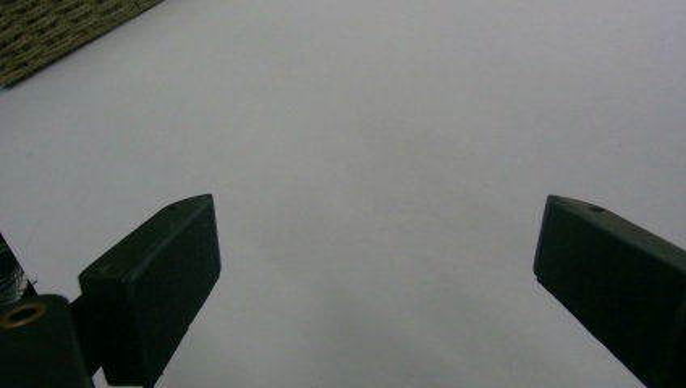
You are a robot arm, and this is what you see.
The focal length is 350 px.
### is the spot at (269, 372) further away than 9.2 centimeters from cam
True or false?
True.

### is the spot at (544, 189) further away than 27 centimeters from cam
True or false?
False.

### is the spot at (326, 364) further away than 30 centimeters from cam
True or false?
False.

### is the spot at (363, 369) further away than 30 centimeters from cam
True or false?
False.

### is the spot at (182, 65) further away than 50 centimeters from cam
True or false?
False.

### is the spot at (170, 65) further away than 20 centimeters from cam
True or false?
True.

